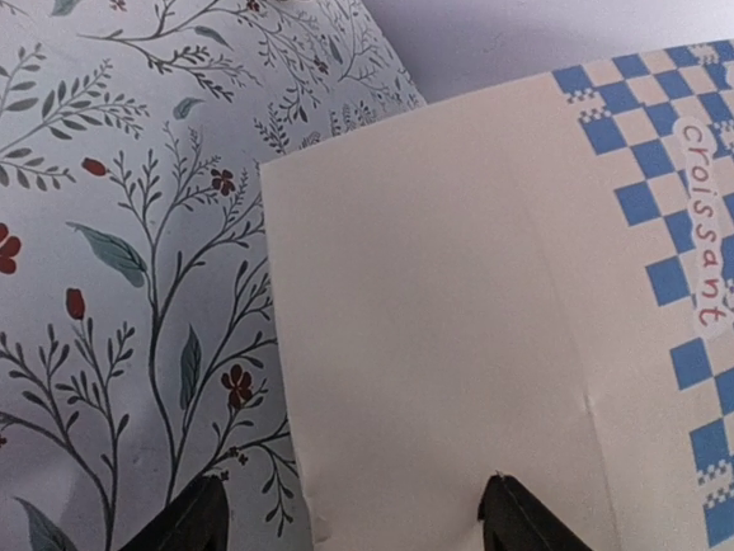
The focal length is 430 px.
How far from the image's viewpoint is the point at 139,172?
141 millimetres

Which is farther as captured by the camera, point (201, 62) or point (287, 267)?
point (201, 62)

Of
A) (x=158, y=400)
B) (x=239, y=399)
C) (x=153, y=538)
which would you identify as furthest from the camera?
(x=239, y=399)

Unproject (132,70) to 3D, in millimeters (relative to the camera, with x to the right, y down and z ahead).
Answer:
(-97, -86, 149)

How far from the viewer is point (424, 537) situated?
0.316 feet

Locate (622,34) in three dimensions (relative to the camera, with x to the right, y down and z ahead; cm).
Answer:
(37.3, -34.9, 48.7)

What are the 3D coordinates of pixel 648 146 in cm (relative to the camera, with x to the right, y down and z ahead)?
(8.8, -4.0, 11.2)

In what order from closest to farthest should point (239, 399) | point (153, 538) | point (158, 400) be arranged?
point (153, 538) < point (158, 400) < point (239, 399)

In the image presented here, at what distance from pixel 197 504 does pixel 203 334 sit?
0.256ft

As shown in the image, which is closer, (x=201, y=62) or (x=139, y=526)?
(x=139, y=526)

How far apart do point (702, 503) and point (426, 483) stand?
0.249ft

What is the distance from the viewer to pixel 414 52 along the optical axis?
565 millimetres

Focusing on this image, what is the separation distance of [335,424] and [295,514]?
70 mm

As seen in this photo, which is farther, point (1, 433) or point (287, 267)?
point (287, 267)

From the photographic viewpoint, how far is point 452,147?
0.128 meters

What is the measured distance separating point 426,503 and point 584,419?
0.045 meters

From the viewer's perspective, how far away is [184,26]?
0.607ft

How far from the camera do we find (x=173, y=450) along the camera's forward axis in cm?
11.9

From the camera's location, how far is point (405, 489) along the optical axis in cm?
10.1

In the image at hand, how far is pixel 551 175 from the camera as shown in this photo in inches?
4.60

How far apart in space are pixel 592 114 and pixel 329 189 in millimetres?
89

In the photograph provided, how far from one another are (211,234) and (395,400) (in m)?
0.101

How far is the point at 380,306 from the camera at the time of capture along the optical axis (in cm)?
11.7
